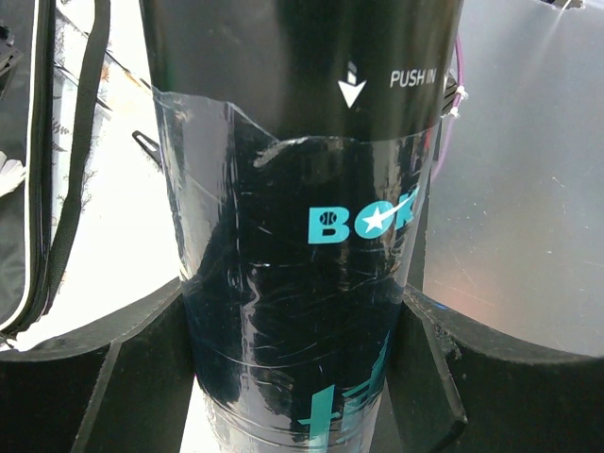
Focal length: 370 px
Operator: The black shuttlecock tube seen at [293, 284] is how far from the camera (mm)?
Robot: 78 mm.
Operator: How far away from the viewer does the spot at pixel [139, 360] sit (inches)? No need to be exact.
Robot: 3 in.
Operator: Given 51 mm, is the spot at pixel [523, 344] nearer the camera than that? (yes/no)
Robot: No.
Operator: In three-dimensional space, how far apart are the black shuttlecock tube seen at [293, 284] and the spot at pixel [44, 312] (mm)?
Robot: 343 mm.
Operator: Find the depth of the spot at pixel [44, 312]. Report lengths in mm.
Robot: 329 mm.
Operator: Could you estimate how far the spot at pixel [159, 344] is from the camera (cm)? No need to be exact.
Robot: 9 cm.
